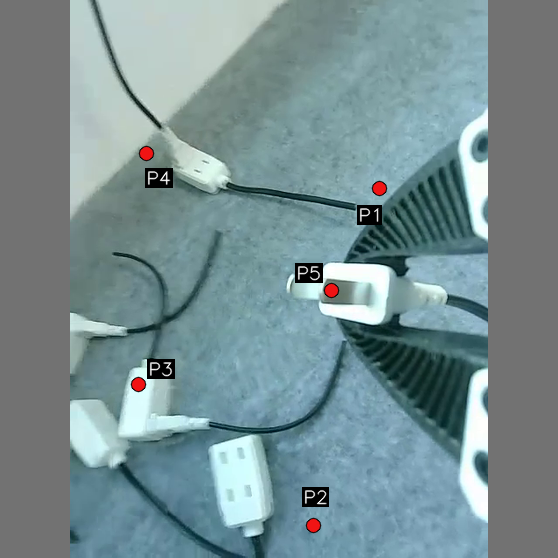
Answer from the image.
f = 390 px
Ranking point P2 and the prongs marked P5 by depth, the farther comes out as point P2.
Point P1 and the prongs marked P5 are 257 mm apart.
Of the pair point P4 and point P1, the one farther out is point P4.
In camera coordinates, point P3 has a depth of 316 mm.
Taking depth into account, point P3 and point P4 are 275 mm apart.
